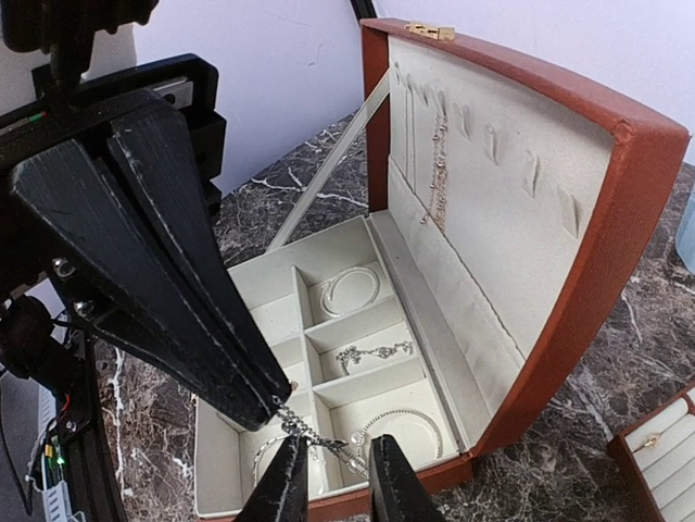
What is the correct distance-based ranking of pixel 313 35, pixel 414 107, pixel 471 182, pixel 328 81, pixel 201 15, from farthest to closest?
1. pixel 328 81
2. pixel 313 35
3. pixel 201 15
4. pixel 414 107
5. pixel 471 182

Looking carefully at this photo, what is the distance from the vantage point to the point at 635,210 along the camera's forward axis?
7.0 centimetres

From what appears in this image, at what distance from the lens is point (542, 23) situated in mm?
387

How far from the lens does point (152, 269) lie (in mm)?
70

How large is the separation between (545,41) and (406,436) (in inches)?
20.52

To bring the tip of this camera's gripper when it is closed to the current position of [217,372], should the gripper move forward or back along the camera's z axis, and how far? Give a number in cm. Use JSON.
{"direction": "back", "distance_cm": 2.1}

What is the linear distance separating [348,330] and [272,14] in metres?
0.563

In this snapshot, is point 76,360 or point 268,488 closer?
point 268,488

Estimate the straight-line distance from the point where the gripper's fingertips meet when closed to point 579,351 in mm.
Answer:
89

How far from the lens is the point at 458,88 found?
0.512 ft

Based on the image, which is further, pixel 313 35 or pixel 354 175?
pixel 313 35

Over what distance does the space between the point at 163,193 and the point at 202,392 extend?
0.047 meters

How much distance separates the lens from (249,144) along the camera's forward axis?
640 millimetres

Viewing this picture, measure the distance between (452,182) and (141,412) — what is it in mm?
365

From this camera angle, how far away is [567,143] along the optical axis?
0.096 meters

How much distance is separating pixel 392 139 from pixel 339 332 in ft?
0.524

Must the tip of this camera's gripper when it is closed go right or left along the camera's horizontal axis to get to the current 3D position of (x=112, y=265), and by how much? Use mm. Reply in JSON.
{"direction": "left", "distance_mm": 46}

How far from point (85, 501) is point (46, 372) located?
168 mm

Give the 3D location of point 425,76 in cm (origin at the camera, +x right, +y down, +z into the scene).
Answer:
(5.0, -10.5, 18.9)

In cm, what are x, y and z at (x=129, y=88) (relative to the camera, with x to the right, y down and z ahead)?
(-6.3, -5.2, 9.2)

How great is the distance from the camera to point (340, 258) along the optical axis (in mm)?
358

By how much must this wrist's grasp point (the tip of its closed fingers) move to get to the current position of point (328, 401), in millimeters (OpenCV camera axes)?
(-7, 52, 171)

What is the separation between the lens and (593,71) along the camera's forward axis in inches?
14.62

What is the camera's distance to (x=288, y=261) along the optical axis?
349 millimetres

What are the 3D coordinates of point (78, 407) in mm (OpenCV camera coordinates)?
(-313, 175, 352)

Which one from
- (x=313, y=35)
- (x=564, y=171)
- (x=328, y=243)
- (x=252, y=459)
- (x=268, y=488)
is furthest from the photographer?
(x=313, y=35)

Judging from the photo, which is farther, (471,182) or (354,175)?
(354,175)
